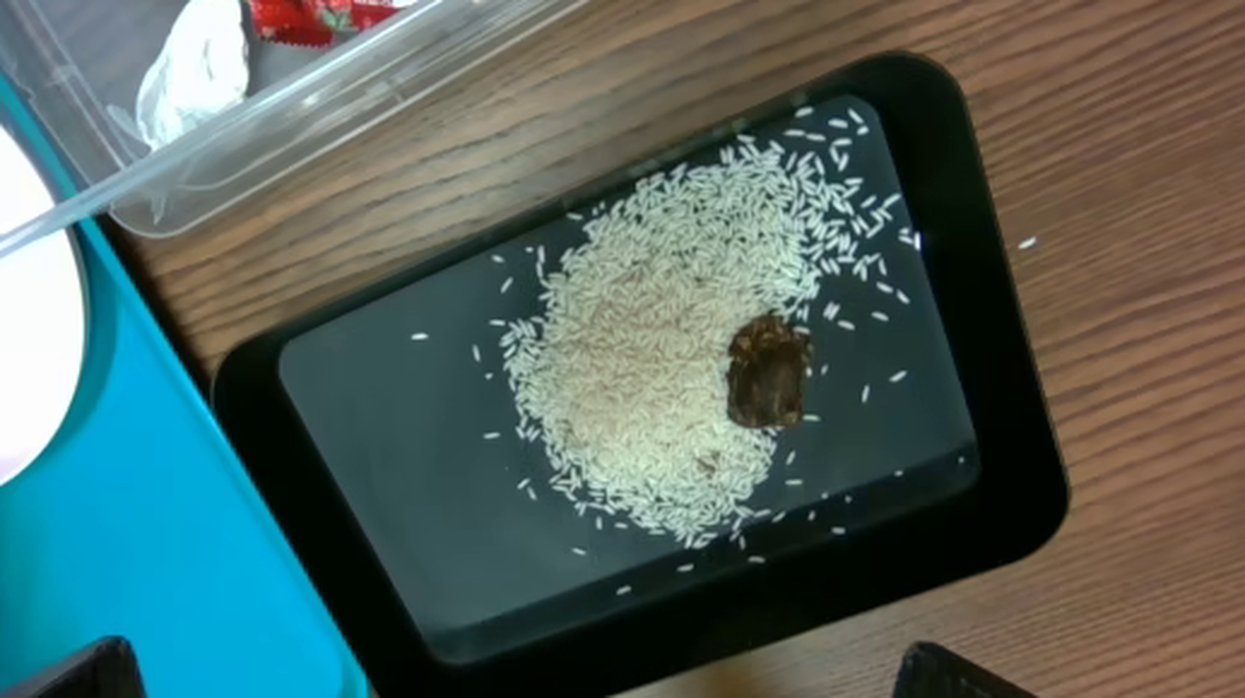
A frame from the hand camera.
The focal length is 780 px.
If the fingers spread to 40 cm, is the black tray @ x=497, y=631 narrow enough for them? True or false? True
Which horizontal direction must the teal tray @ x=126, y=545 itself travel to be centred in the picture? Right
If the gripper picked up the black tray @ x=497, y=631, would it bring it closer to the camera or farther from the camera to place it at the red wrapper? Closer
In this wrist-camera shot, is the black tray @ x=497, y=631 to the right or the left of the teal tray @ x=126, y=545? Right
